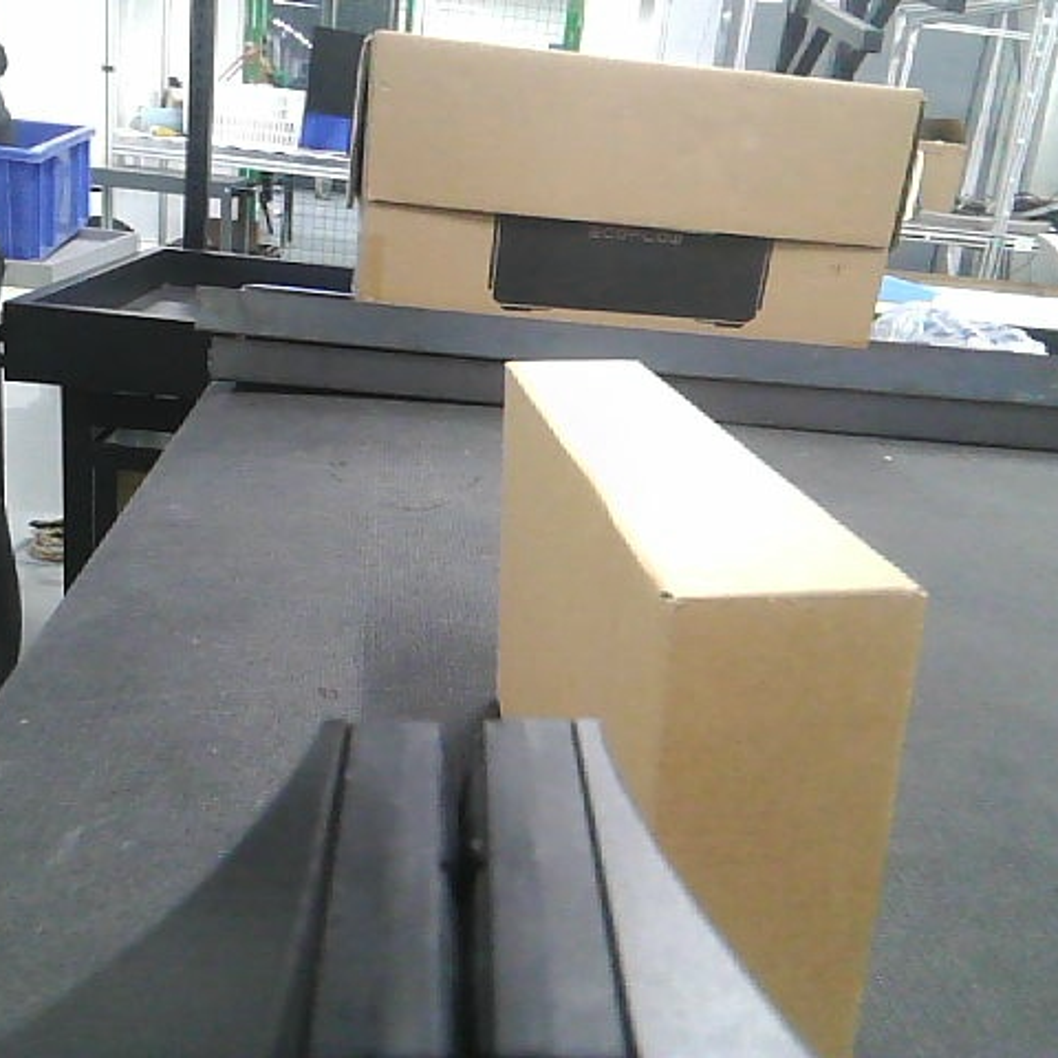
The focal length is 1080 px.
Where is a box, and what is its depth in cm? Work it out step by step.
Position in the image: (560, 186)
Opposite edges: (356, 164), (895, 222)
Size in pixels = sqrt((895 - 356)^2 + (222 - 164)^2) = 542 px
True size: about 46.8 cm
Distance from the camera = focal length * true size / size in pixels = 1080 * 46.8 / 542 = 93.3 cm
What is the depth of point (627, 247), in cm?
93.4
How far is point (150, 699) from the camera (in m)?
0.446
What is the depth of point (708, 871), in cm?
23.1
